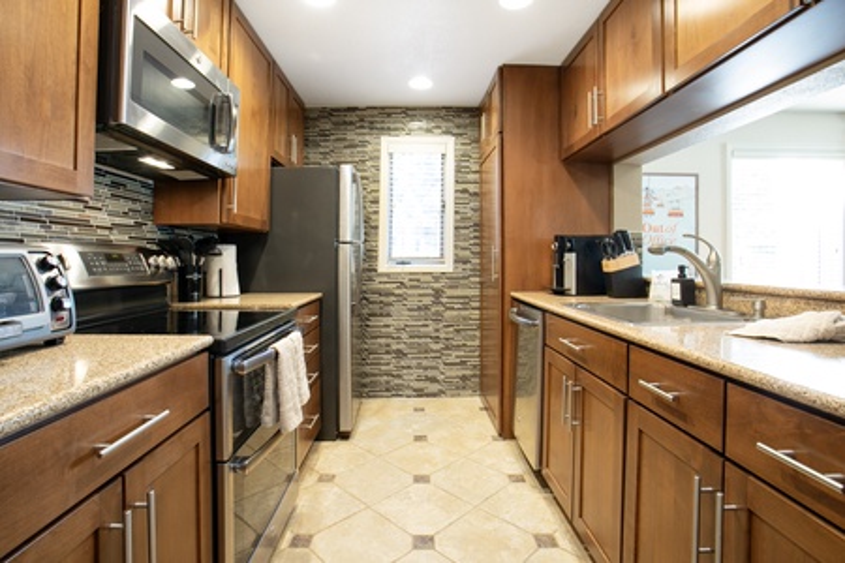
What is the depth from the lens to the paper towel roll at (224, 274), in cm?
212.3
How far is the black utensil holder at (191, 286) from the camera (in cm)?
192.8
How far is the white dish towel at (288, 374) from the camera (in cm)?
137.0
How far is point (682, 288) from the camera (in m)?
1.721
